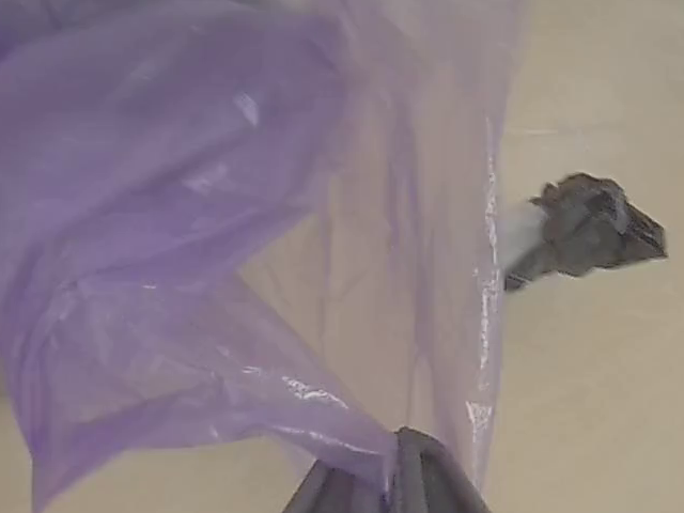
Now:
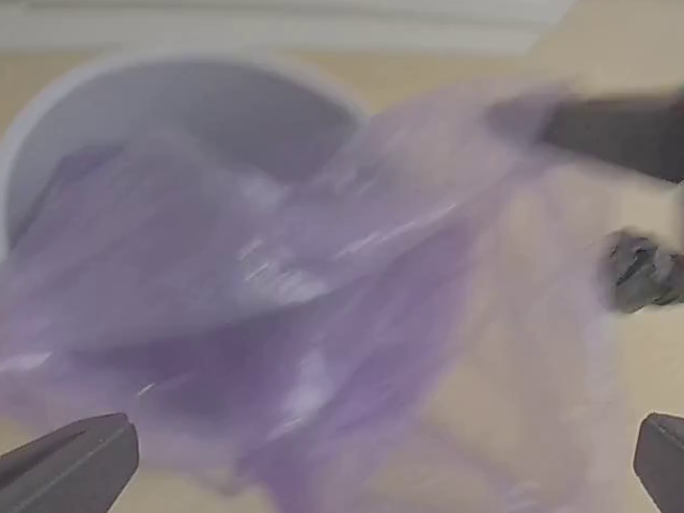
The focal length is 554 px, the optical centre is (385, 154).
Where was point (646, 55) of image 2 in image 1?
[627, 37]
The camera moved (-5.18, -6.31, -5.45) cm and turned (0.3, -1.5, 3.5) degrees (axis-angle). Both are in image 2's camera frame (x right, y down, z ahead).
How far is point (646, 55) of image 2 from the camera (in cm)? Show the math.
Match in image 1: (627, 37)
Lens distortion: too large to triangulate
Estimated depth ≈ 128.1 cm
